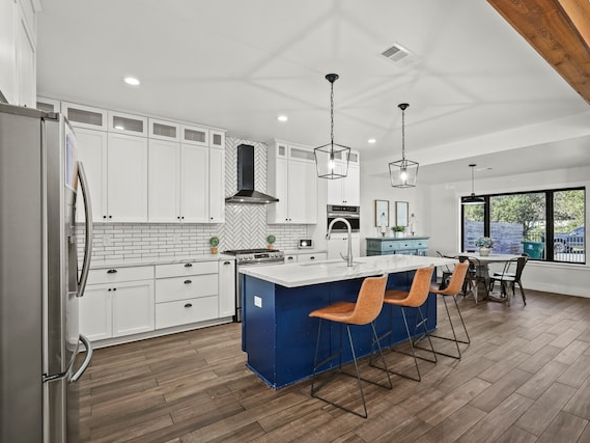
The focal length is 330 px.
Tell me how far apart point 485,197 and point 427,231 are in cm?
160

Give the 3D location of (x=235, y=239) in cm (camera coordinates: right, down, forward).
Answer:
(-89, 27, 514)

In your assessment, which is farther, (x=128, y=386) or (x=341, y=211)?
(x=341, y=211)

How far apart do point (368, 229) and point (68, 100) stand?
17.9 ft

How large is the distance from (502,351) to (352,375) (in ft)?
5.58

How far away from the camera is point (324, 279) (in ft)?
8.22

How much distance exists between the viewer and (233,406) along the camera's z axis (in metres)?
2.43

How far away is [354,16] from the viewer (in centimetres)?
220

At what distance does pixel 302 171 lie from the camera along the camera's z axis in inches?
216

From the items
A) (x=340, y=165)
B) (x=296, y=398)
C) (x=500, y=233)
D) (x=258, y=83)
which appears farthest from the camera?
(x=500, y=233)

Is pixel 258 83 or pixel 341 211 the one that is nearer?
pixel 258 83

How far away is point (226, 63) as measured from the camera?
2.88m

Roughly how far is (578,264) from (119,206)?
24.6ft

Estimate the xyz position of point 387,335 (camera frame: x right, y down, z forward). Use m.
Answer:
(0.95, 1.17, 3.37)

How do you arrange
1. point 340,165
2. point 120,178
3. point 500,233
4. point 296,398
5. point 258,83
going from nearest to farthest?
point 296,398 → point 258,83 → point 120,178 → point 340,165 → point 500,233

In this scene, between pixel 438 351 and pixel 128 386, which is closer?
pixel 128 386

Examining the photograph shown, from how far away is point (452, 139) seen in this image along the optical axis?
5036mm

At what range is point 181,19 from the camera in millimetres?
2292

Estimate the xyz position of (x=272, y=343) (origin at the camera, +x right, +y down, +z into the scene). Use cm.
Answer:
(-18, 98, 268)

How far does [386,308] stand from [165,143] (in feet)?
10.9

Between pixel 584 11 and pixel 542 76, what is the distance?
109cm

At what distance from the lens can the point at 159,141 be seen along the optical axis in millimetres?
4248

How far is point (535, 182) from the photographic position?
6.33 metres
